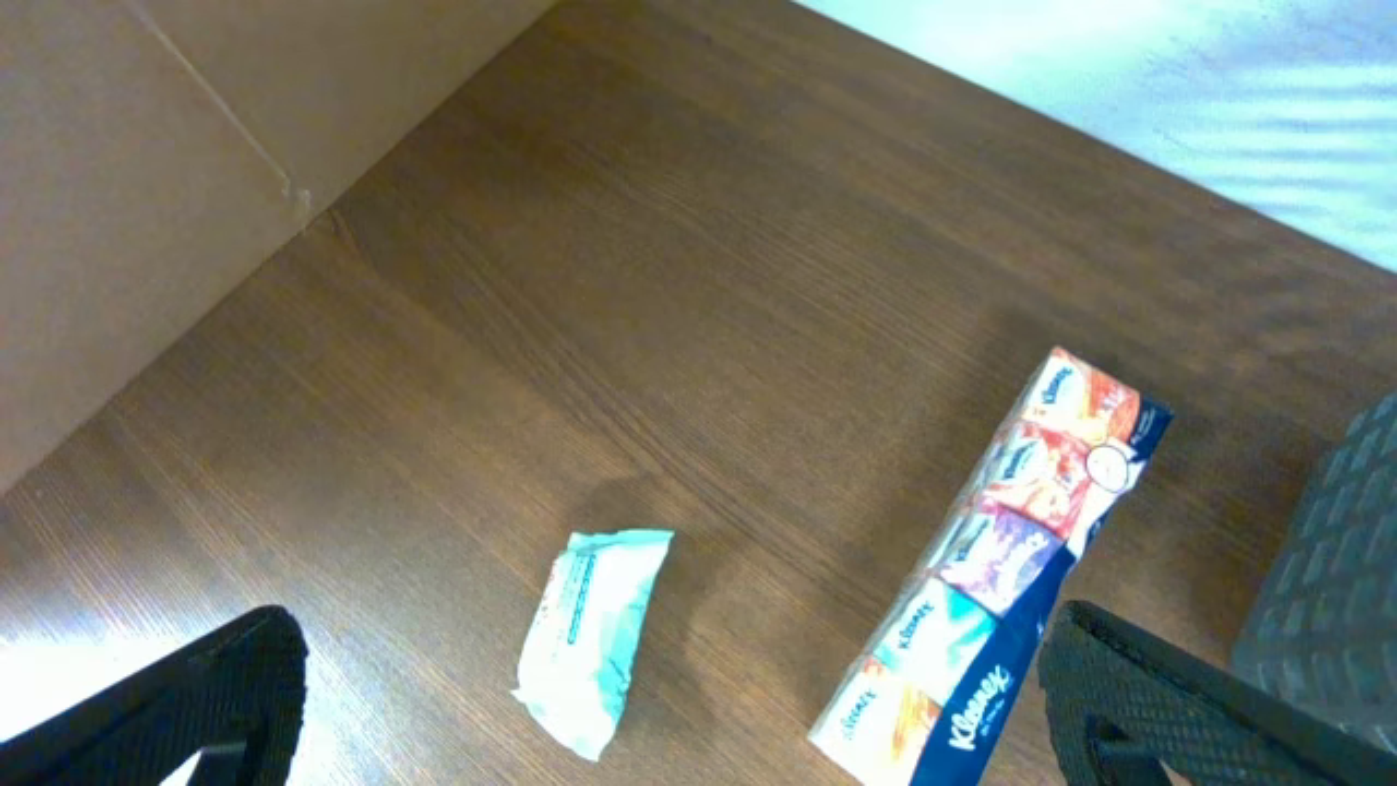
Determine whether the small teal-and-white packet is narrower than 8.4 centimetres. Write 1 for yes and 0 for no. 1
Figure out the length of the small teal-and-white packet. 11.3 centimetres
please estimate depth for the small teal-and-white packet 38.8 centimetres
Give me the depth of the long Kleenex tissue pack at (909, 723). 34.7 centimetres
